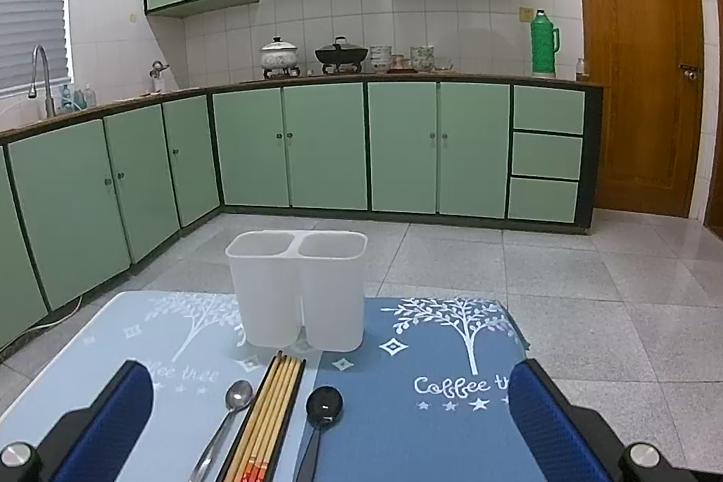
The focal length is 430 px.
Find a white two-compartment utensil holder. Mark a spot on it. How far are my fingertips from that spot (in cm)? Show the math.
Where the fingertips would meet: pixel (334, 364), depth ≈ 12.9 cm
White two-compartment utensil holder: pixel (292, 278), depth ≈ 46.2 cm
Forward = object depth - fingertip depth = 46.2 - 12.9 = 33.3 cm
Right of the fingertips ≈ -4.2 cm
Down from the fingertips ≈ 0.0 cm
Straight-line distance = √(forward² + right² + down²) = √(33.3² + (-4.2)² + 0.0²) = 33.6 cm
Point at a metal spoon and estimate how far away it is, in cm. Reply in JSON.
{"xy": [237, 396], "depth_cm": 41.5}
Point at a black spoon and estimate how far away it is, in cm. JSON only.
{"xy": [323, 406], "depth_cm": 39.0}
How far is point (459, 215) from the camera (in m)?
2.194
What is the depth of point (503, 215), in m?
2.110
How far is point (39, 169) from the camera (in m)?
1.346
